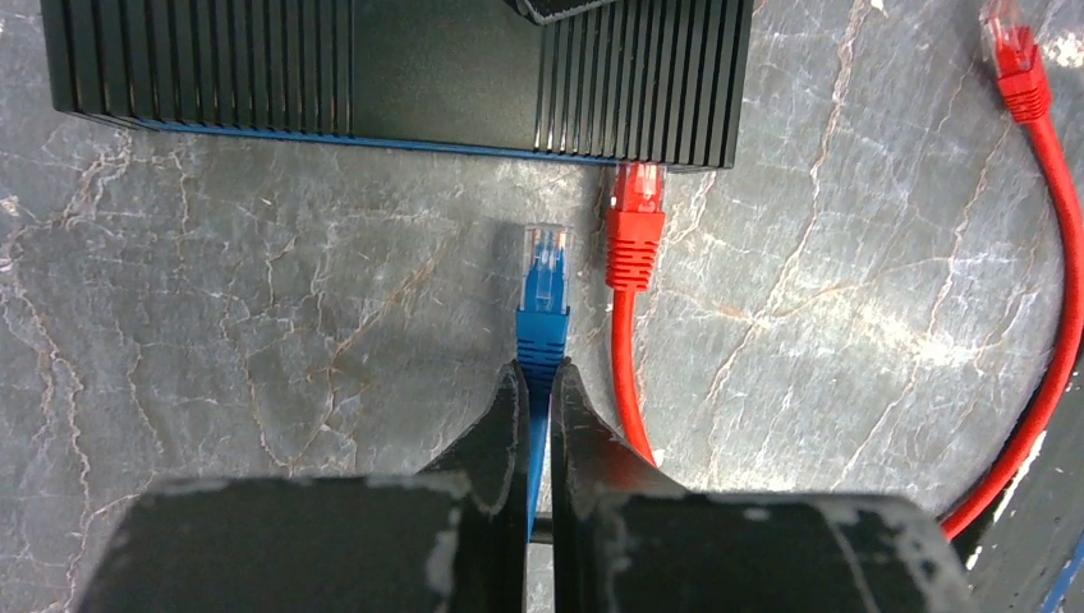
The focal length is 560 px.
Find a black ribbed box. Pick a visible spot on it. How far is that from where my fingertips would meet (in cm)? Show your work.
Where the fingertips would meet: pixel (543, 377), depth ~ 14.9 cm
Black ribbed box: pixel (603, 86), depth ~ 12.6 cm
Ahead = object depth - fingertip depth = 12.6 - 14.9 = -2.3 cm
Right of the fingertips ~ 1.4 cm
Down from the fingertips ~ -6.9 cm
Distance = sqrt(ahead**2 + right**2 + down**2) = sqrt((-2.3)**2 + 1.4**2 + (-6.9)**2) = 7.4 cm
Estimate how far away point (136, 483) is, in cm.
14.0
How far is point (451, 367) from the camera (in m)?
0.156
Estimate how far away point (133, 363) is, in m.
0.134
